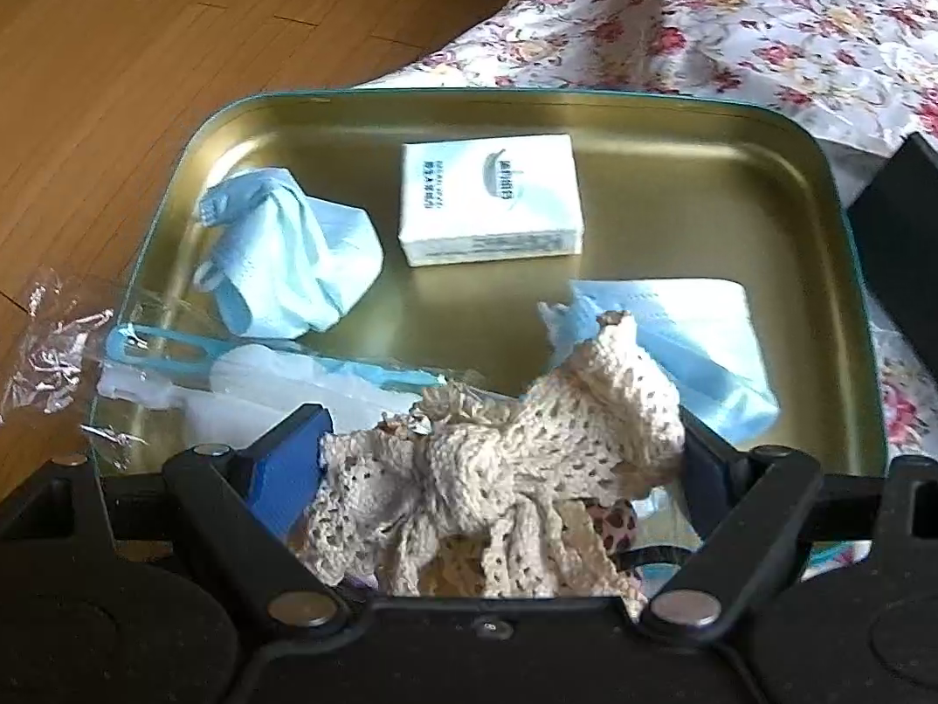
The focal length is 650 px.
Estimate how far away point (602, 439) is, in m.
0.127
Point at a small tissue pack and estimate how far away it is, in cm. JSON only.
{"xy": [498, 197], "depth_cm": 27.2}
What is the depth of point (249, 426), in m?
0.213
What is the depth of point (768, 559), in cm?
6.5
